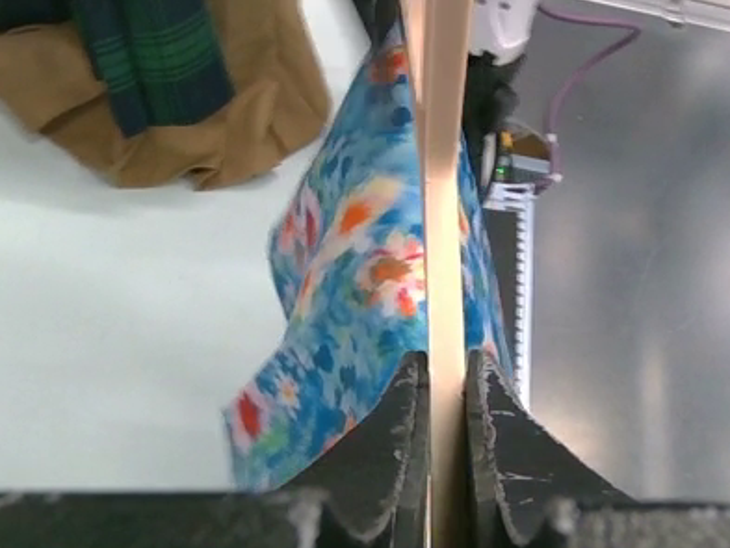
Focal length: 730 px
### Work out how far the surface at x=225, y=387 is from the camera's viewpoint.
About 55.9 centimeters.

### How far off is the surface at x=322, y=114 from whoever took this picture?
About 68.1 centimeters.

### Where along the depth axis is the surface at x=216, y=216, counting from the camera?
About 63.2 centimeters.

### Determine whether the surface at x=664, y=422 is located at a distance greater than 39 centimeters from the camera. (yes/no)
Yes.

